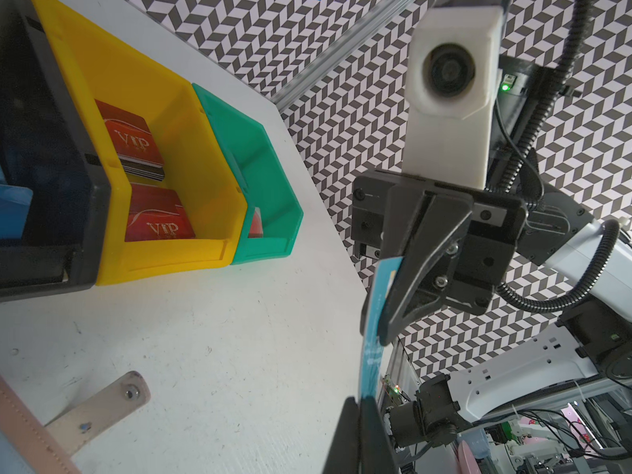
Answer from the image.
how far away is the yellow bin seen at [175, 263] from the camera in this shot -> The camera is 24.7 cm from the yellow bin seen at [175, 263].
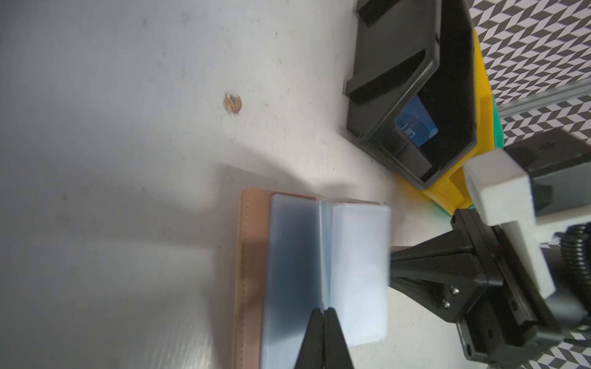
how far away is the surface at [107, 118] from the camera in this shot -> The camera is 8.4 cm from the surface at [107, 118].
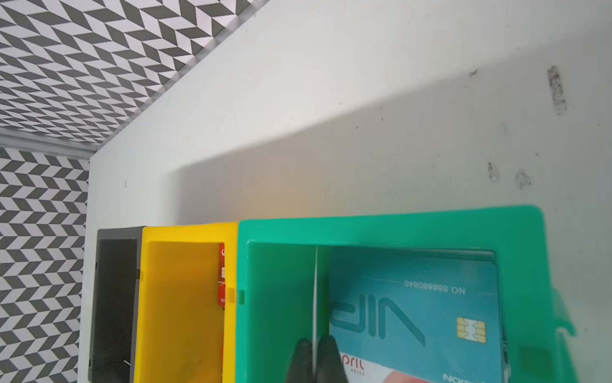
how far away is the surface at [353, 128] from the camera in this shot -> The camera is 19.7 cm from the surface at [353, 128].
